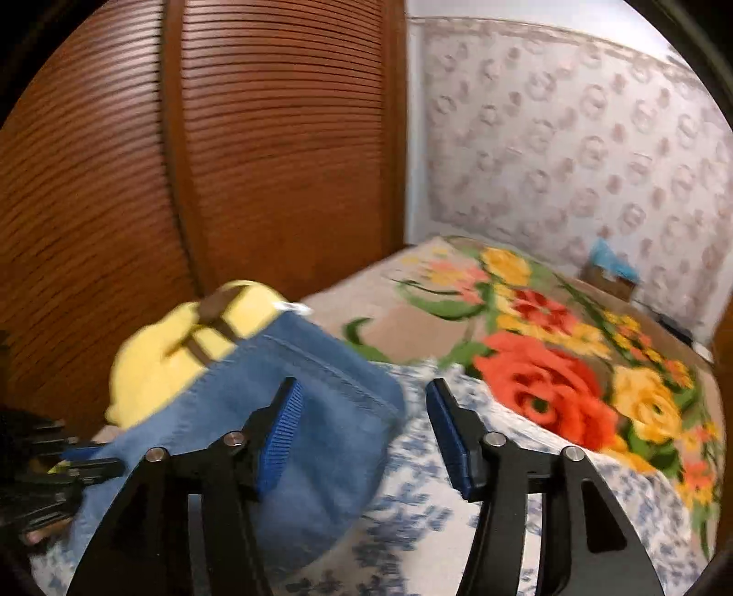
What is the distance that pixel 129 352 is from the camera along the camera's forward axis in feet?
0.873

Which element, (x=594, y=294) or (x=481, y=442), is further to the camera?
(x=594, y=294)

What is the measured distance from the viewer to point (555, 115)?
92.6cm

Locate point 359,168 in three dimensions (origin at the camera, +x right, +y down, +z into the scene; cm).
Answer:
(-1.2, -40.4, 72.5)

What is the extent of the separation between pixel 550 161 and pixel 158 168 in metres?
1.603

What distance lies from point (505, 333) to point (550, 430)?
10.23 inches

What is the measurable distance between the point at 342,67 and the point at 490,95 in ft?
3.542

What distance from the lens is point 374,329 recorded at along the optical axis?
553 mm

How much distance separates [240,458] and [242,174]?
56.2 centimetres

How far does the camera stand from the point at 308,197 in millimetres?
640

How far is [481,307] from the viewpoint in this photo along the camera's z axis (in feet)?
2.171

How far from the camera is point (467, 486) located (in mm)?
64

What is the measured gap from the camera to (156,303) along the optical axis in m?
0.465

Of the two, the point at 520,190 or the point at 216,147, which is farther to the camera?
the point at 520,190

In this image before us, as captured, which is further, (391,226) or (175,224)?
(391,226)

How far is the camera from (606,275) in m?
1.001

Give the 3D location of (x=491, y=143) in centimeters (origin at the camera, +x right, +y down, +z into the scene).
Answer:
(70.0, -92.7, 124.9)

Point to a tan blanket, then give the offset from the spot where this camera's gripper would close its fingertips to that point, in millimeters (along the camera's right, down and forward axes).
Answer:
(541,349), offset (395, 43, 418)
